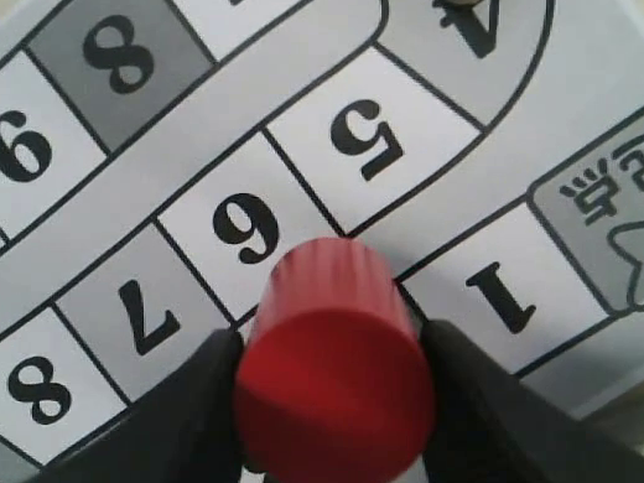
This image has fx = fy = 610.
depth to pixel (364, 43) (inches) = 7
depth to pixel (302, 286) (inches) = 4
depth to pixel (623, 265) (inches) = 7
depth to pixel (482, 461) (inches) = 3
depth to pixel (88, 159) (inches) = 8
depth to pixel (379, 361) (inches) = 4
